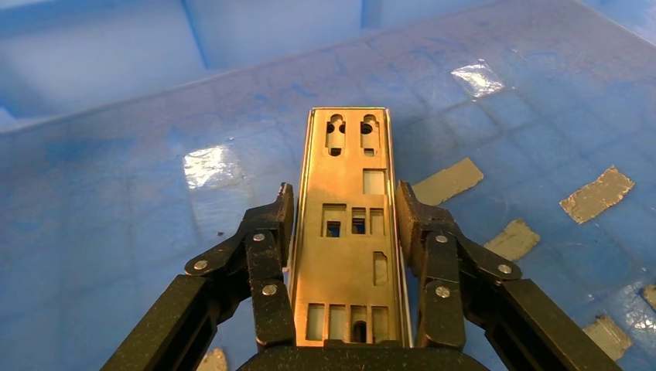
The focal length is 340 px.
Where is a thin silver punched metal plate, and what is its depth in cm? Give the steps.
Pixel: (352, 231)
Edges: (295, 233), (395, 223)
Apparent size = √((395 − 295)² + (233 − 223)²) = 100 px
Real size ≈ 4.5 cm
Distance from the camera = focal length × real size / apparent size = 340 × 4.5 / 100 = 15.3 cm
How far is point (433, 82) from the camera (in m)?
0.22
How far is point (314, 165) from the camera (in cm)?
17.1
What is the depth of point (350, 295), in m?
0.13
